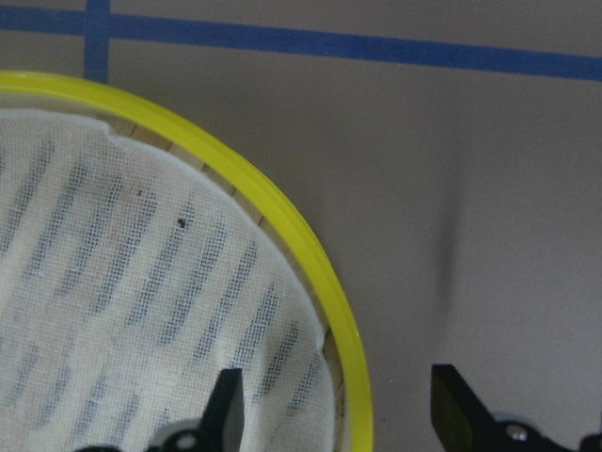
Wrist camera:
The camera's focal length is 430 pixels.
Under 8 cm from the camera, the surface at (x=313, y=237)? Reply YES or NO.
Answer: NO
i need the depth for the surface at (x=239, y=148)
Answer in centimeters. Leave out the unit.
Answer: 18.2
Could you estimate how far the surface at (x=213, y=49) is from the camera in centimeters? Leave out the unit.
Answer: 17.9
Say how far the surface at (x=113, y=372) is from the surface at (x=244, y=363). Answer in centimeters. Leave out the unit.
Answer: 4.8
the depth at the surface at (x=244, y=363) in centimeters? Leave out the unit.
Answer: 16.5
The surface at (x=576, y=194) is how far from the surface at (x=239, y=148) in centimeters? Leave out the unit.
Answer: 14.5
